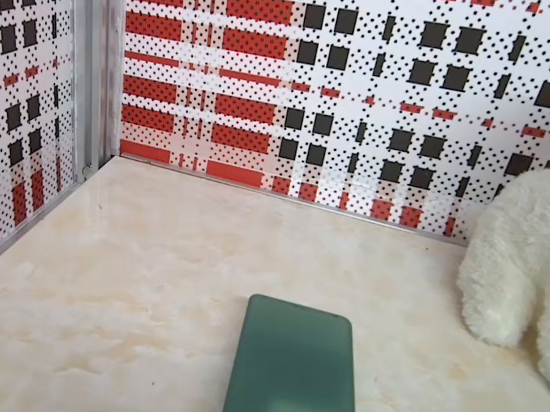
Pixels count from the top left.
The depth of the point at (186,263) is 15.0 in.
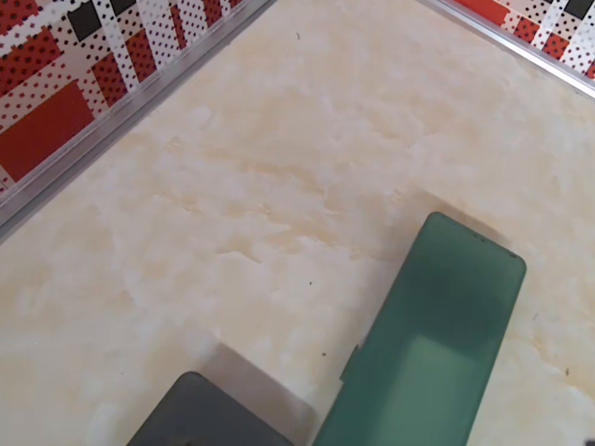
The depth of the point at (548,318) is 11.2 in.
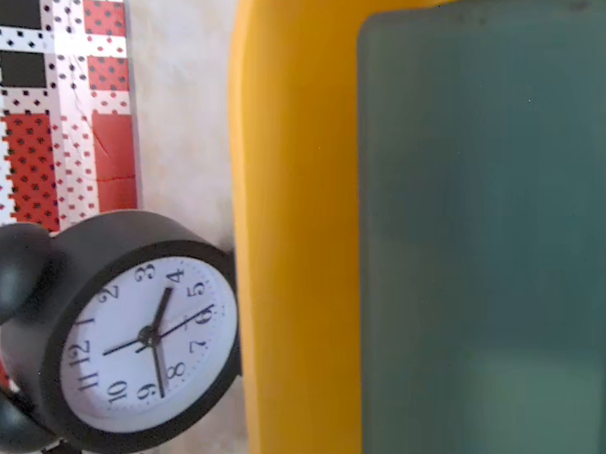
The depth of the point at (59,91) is 14.8 in.
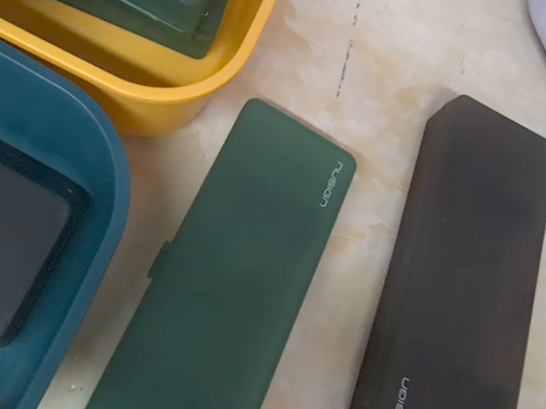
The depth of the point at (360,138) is 12.9 in.
